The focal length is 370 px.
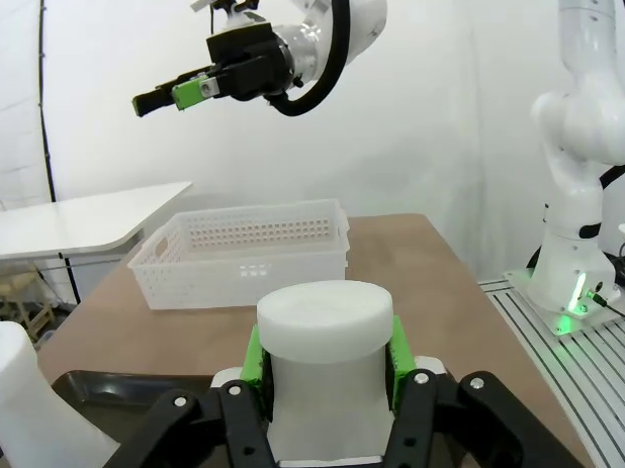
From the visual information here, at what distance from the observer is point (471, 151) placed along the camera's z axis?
1.342 meters

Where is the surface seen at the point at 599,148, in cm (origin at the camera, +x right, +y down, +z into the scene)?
(44.8, -13.6, 43.9)

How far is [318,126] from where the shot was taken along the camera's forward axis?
1327 millimetres

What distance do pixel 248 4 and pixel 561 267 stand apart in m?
0.654

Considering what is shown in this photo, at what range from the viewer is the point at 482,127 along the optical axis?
130.2cm

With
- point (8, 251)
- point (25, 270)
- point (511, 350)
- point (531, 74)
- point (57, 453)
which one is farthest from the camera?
point (25, 270)

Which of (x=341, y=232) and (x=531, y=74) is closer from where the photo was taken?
(x=341, y=232)

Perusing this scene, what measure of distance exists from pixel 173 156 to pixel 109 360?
3.842 feet

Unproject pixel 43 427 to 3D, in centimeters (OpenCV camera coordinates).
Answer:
(-12.2, 8.7, 11.7)

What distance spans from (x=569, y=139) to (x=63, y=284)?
2.377 metres

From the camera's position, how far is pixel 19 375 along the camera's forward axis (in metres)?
0.109

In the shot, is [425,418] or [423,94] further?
[423,94]

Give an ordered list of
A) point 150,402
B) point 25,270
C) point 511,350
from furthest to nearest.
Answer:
point 25,270
point 511,350
point 150,402

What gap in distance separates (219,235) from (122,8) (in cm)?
124.0

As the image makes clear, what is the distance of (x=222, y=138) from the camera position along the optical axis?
1.355 m

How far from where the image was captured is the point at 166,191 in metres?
1.185

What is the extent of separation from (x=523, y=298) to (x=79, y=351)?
2.519 feet

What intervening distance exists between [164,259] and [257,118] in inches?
36.47

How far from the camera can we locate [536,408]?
25.0cm

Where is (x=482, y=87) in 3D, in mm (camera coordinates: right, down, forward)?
(660, -569, 1241)

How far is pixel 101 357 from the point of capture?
0.364 meters

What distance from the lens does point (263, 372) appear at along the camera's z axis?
0.116 meters

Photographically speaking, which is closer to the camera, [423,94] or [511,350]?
[511,350]
